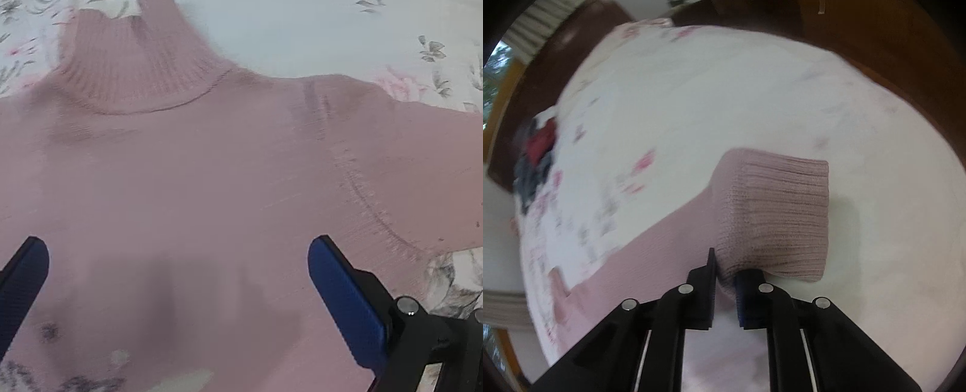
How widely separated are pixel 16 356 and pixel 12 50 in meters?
0.329

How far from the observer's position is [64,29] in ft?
0.919

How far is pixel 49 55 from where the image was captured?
267mm

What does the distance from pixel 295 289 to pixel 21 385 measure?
0.213 metres

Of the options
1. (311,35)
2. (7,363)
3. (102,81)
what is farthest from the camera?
(311,35)

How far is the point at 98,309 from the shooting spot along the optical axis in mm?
196

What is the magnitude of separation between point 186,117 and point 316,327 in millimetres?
197

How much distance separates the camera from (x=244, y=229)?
0.754 ft

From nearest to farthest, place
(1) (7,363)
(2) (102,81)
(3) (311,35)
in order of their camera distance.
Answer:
(1) (7,363), (2) (102,81), (3) (311,35)

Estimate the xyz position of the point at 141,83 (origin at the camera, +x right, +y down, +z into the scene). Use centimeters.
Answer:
(-9.0, -10.4, 26.8)

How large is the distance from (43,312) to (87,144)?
5.60 inches

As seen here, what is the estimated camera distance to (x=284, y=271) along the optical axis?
22.2 centimetres

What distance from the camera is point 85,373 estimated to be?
6.95 inches

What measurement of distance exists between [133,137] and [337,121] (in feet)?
0.580

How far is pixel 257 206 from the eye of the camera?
23.7 cm

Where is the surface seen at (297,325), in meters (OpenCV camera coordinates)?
(0.042, 0.091, 0.209)

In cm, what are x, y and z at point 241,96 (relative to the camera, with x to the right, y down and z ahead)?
(0.2, -8.7, 27.0)

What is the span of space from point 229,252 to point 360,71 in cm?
22.1

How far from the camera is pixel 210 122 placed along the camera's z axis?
10.20 inches

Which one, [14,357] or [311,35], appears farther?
[311,35]

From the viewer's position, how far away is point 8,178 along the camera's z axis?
0.217 m

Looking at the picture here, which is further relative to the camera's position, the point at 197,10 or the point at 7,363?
the point at 197,10

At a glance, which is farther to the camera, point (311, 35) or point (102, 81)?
point (311, 35)
